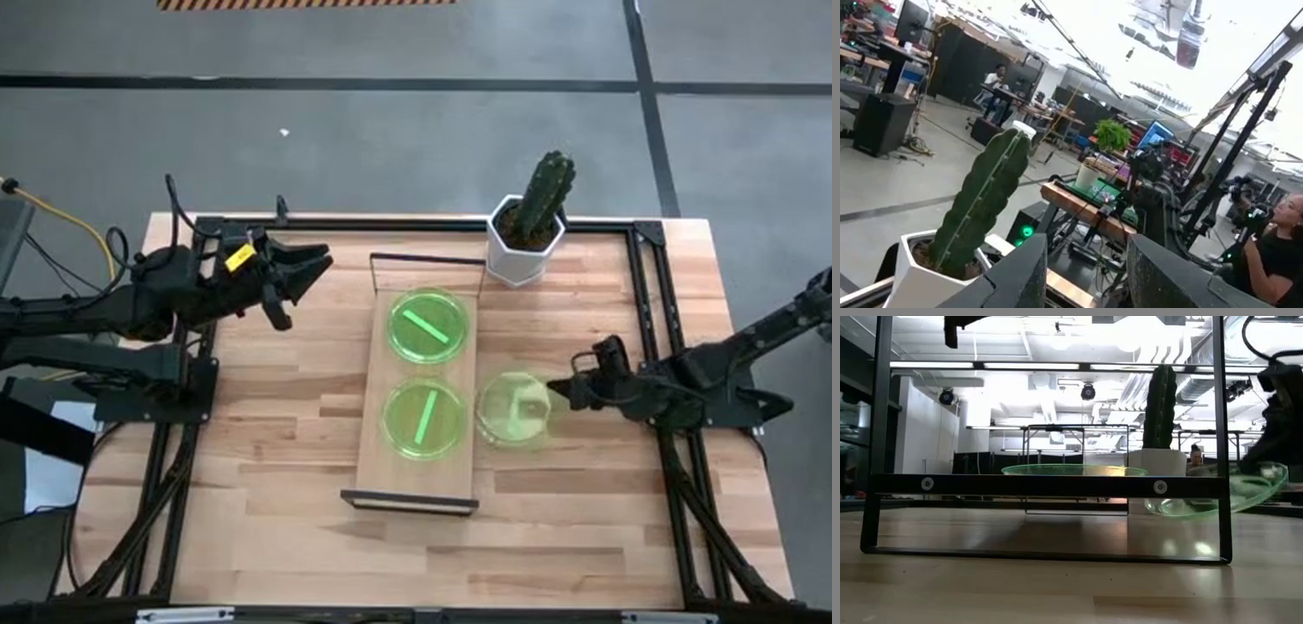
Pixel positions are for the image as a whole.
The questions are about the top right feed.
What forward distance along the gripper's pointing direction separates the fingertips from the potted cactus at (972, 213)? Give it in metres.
0.331

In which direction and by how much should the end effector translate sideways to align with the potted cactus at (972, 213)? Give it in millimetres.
133 to the left

